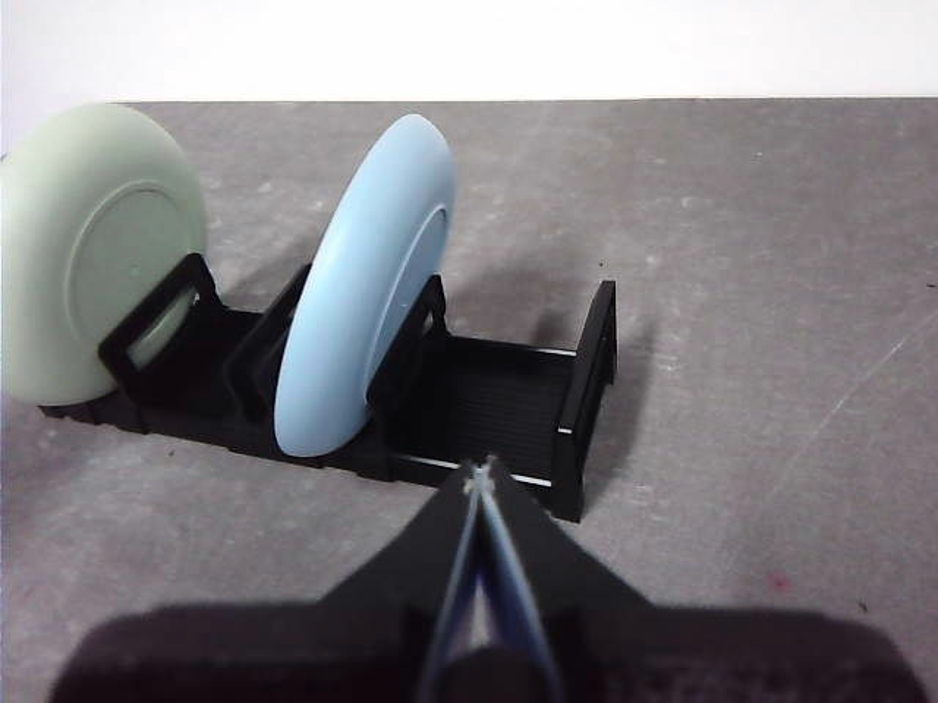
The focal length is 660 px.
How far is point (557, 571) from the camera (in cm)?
8.7
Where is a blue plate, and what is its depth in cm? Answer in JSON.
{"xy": [383, 245], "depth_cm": 29.0}
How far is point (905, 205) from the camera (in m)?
0.517
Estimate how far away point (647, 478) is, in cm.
37.9
